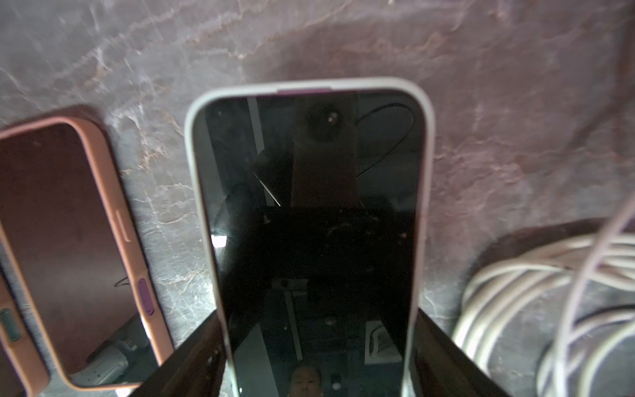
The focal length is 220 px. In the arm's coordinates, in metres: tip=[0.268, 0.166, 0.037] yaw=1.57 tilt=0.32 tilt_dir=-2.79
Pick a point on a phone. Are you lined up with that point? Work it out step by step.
Phone: pixel (67, 230)
Spot straight below the gripper: (314, 322)
Gap right in the image ≈ -0.146 m
Gap up in the image ≈ 0.024 m
Image right, in the arm's axes = (cos(yaw), sin(yaw)) = (cos(1.57), sin(1.57)) = (0.001, 1.000)
Image up, in the arm's axes = (-sin(yaw), cos(yaw)) = (-1.000, 0.001)
Move = gap right × image right + gap up × image up = -0.146 × (0.001, 1.000) + 0.024 × (-1.000, 0.001) = (-0.024, -0.146) m
Goal = tip + move = (0.268, 0.166) + (-0.024, -0.146) = (0.244, 0.020) m
Length of the move = √((-0.024)² + (-0.146)²) = 0.148 m
Lined up (within 0.02 m)? 0.148 ≥ 0.02, so no
